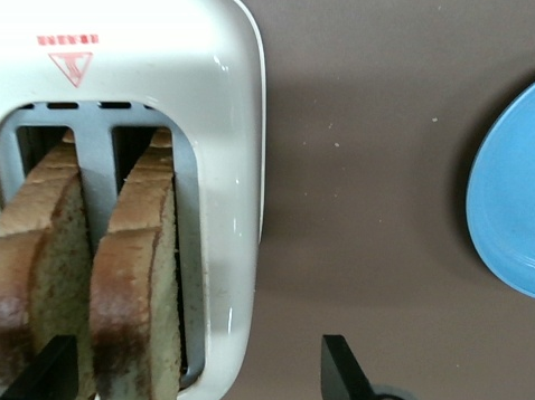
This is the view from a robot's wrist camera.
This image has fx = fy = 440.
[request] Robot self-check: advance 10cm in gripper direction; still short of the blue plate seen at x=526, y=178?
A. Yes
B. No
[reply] A
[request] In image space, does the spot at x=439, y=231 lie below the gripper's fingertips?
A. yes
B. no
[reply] B
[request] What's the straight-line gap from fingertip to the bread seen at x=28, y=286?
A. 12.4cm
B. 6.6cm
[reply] B
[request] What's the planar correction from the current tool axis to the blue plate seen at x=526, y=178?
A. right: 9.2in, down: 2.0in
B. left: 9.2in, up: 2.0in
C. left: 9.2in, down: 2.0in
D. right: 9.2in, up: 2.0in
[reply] D
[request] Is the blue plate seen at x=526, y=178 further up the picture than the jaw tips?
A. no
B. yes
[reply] B
